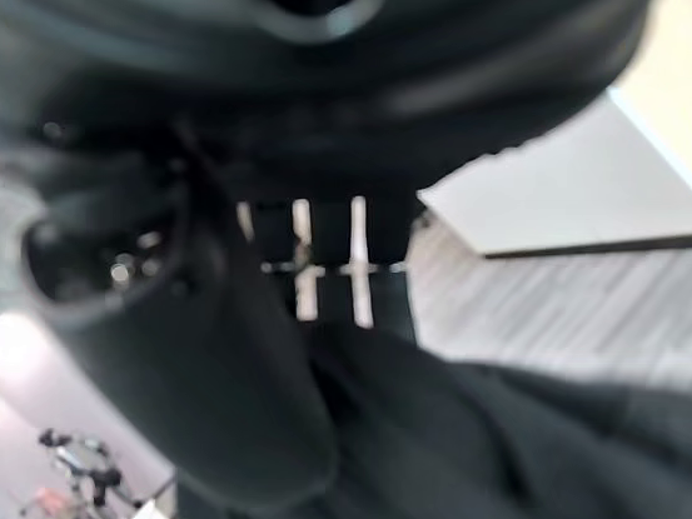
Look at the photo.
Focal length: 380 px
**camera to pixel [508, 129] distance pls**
7.0 centimeters

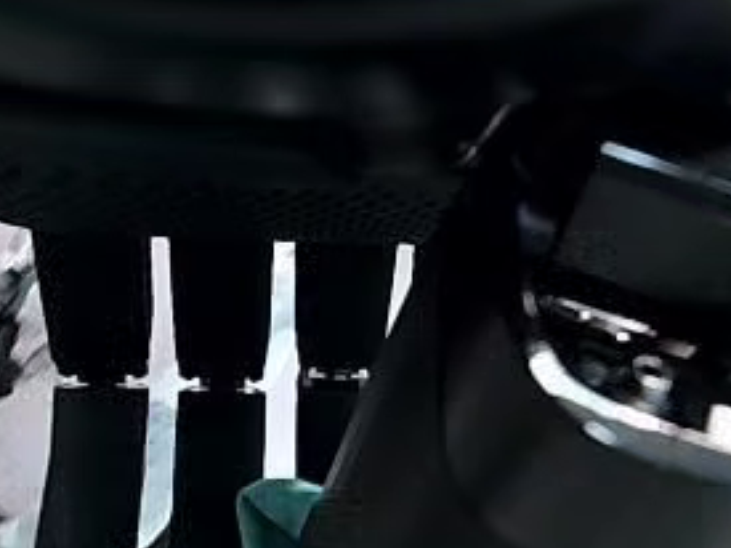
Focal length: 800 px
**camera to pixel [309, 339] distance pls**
14.0 centimeters

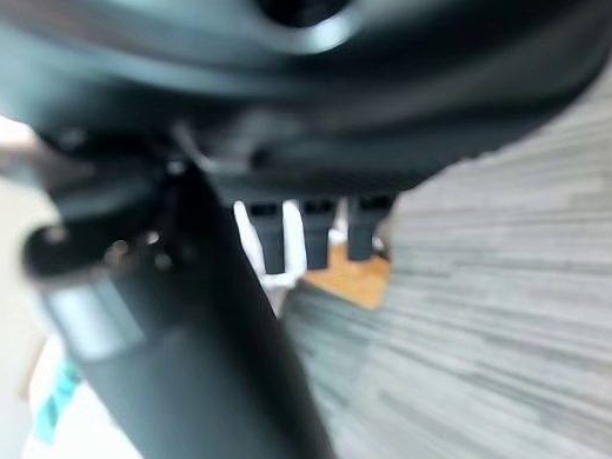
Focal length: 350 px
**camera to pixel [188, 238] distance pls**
7.8 centimeters

